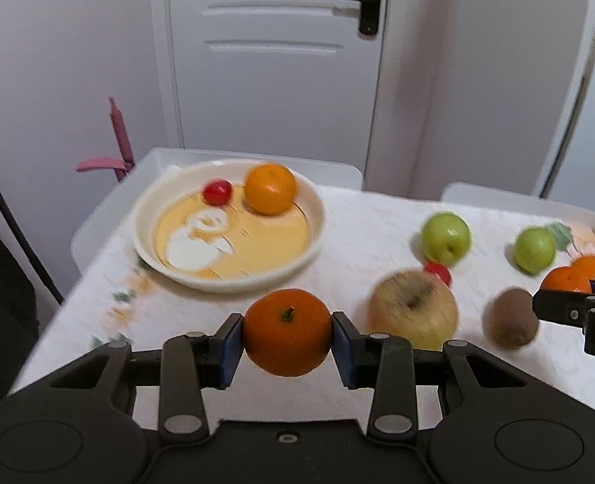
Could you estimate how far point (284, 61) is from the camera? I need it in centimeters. Point (284, 61) sits about 113.0 cm away.
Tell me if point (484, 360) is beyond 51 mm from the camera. yep
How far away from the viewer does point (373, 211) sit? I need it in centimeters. 41.0 cm, roughly.
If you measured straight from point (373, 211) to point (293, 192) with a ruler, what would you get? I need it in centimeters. Roughly 10.0 cm in a straight line.
